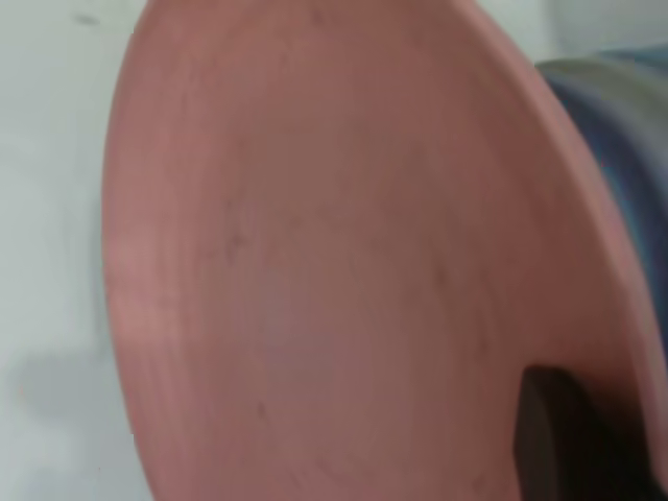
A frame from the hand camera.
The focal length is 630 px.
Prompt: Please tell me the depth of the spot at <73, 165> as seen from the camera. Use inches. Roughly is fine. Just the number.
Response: 13

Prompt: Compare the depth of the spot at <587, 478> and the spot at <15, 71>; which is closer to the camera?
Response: spot at <587, 478>

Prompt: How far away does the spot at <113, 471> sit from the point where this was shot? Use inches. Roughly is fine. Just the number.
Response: 13

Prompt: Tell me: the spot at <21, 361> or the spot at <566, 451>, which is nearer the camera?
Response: spot at <566, 451>

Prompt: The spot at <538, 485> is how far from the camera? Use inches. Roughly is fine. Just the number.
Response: 4

